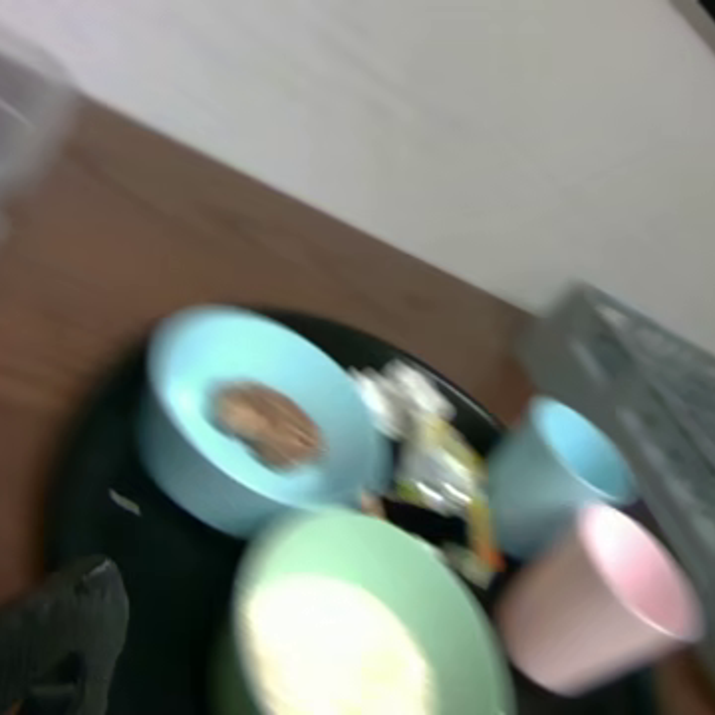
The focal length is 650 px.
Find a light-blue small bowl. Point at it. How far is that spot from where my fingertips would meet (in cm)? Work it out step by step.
Where the fingertips would meet: pixel (423, 586), depth ≈ 9.5 cm
Light-blue small bowl: pixel (219, 346), depth ≈ 34.4 cm
Ahead = object depth - fingertip depth = 34.4 - 9.5 = 24.9 cm
Right of the fingertips ≈ -11.1 cm
Down from the fingertips ≈ -4.0 cm
Straight-line distance = sqrt(ahead^2 + right^2 + down^2) = sqrt(24.9^2 + (-11.1)^2 + (-4.0)^2) = 27.6 cm
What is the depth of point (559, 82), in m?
0.639
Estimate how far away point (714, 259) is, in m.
0.899
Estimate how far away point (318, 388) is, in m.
0.367
